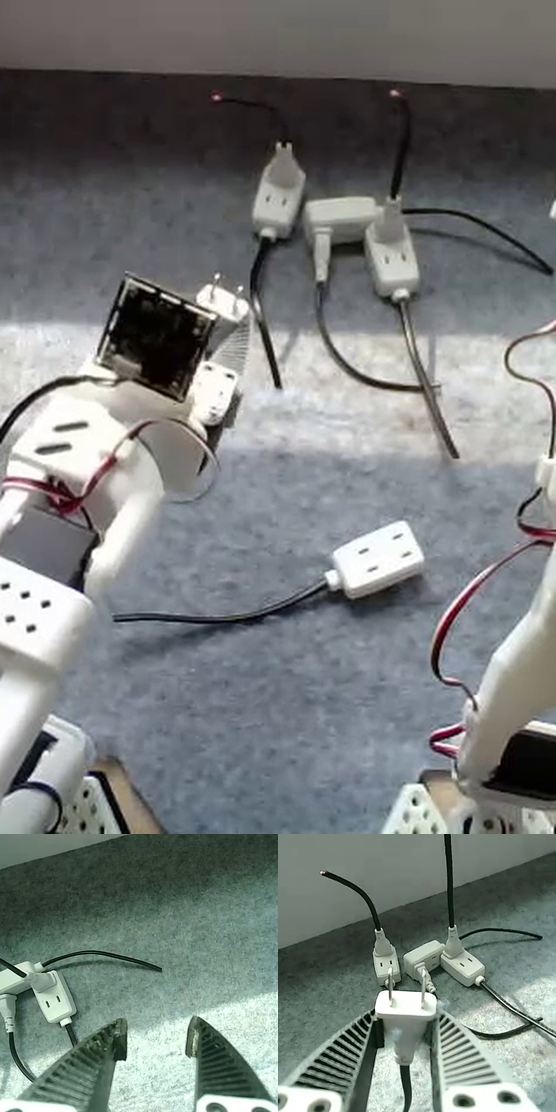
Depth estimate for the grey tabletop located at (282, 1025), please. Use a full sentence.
The distance from the camera to the grey tabletop located at (282, 1025) is 11.6 inches.
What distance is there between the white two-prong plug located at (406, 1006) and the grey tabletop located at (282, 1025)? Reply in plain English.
Straight-line distance, the white two-prong plug located at (406, 1006) to the grey tabletop located at (282, 1025): 9.2 inches.
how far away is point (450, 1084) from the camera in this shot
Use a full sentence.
The distance from the camera to point (450, 1084) is 3.2 inches.
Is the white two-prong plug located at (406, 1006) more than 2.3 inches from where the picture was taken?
Yes
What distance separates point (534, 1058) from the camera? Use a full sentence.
The image puts point (534, 1058) at a depth of 9.7 inches.
